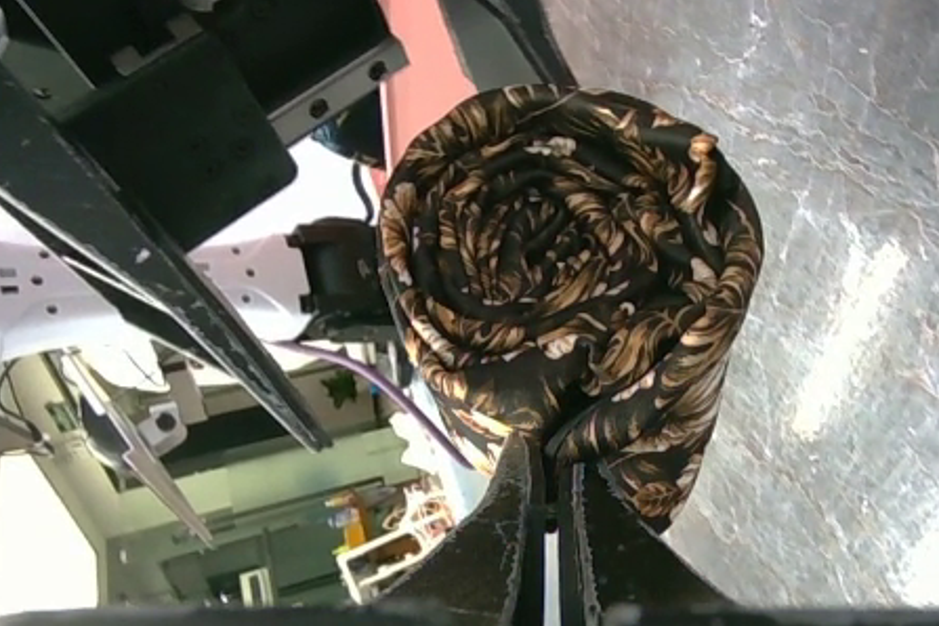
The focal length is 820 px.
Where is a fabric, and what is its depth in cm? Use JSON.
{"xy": [570, 232], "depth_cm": 13.9}
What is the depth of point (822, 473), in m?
0.277
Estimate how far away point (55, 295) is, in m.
0.469
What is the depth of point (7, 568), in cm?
454.9
